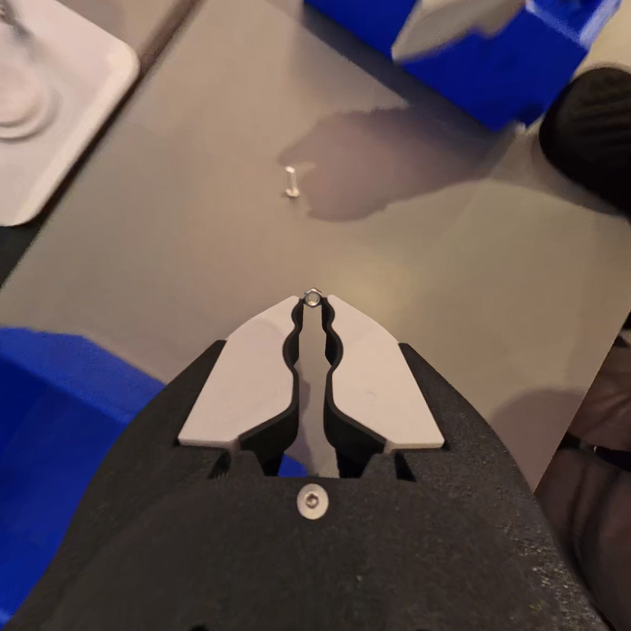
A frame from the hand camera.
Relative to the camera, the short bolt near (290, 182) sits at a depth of 10.3 inches.
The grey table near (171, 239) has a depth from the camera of 10.8 inches.
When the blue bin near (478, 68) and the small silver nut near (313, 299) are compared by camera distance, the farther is the blue bin.
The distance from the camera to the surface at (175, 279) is 10.7 inches.
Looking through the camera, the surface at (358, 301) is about 11.0 inches away.
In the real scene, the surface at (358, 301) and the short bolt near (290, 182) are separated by 5.4 inches, point to point.
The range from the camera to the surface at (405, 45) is 4.7 inches.
